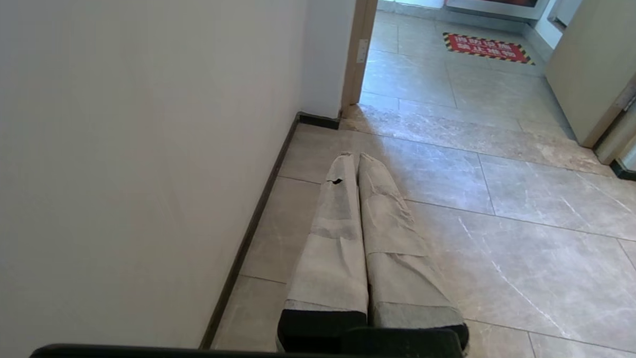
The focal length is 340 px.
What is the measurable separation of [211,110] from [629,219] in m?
1.438

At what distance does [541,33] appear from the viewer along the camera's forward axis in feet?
8.157

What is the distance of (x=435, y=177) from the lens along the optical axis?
126.2cm

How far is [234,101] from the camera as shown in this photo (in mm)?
668

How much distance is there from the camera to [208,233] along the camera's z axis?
66.0cm

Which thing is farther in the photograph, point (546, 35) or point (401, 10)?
point (401, 10)

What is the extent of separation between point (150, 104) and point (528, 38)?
3.059 meters

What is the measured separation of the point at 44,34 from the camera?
9.86 inches

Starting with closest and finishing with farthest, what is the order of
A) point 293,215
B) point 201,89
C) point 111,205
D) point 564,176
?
point 111,205 → point 201,89 → point 293,215 → point 564,176

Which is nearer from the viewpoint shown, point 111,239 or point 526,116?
point 111,239

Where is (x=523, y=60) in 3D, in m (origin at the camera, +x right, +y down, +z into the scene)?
(1.397, -0.810, 2.322)

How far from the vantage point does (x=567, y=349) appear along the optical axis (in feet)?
2.702

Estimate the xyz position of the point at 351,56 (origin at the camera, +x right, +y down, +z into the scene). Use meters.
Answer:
(0.128, -0.474, 1.336)

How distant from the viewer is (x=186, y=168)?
1.680ft

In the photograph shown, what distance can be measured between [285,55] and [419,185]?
0.633 m

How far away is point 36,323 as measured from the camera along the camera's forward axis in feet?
0.945

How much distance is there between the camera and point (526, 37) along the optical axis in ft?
8.739

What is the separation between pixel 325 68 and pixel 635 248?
120.8 cm

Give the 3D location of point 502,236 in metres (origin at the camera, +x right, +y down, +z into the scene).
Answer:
(0.584, 0.182, 1.078)

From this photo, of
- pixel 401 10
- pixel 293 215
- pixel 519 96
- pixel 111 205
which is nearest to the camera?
pixel 111 205

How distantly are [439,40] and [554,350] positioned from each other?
2154mm

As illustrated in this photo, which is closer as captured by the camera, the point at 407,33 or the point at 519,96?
the point at 519,96

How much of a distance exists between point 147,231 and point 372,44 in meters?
2.091
